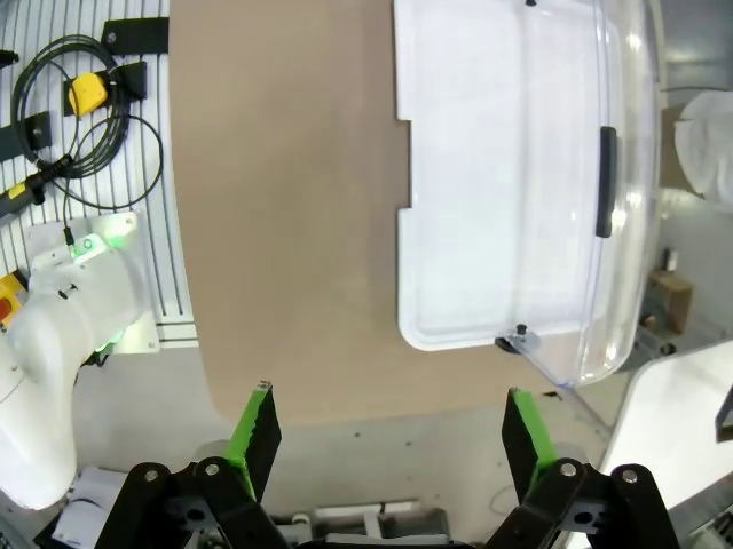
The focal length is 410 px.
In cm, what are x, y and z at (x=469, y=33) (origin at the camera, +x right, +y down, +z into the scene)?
(11.8, -29.5, 41.8)

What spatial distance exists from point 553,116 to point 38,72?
0.765 meters

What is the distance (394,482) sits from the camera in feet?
6.359

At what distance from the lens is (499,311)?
538 millimetres

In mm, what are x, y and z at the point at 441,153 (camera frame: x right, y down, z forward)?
(85, -153, 466)

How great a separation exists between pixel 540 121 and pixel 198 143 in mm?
411

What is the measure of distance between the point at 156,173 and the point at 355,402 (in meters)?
0.451

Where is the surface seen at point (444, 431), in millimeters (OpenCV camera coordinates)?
(362, 694, 1865)

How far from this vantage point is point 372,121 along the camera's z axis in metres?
0.447

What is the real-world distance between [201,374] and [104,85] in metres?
1.243

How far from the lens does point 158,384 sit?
149.8cm

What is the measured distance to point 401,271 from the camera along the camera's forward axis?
0.490 metres

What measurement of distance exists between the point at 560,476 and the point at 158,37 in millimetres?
666

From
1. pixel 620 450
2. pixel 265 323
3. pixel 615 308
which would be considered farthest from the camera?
pixel 620 450

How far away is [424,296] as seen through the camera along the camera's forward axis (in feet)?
1.700

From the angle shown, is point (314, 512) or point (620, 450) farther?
point (314, 512)

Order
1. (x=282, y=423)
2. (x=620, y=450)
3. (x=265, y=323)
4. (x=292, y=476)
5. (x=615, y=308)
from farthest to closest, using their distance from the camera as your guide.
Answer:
(x=292, y=476)
(x=620, y=450)
(x=282, y=423)
(x=265, y=323)
(x=615, y=308)

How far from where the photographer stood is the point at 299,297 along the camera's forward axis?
506mm

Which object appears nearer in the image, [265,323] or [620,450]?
[265,323]

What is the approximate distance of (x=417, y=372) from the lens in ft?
1.863

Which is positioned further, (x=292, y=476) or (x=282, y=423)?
(x=292, y=476)

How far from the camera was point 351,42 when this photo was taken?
1.355 ft

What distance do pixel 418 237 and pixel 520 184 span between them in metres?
0.148
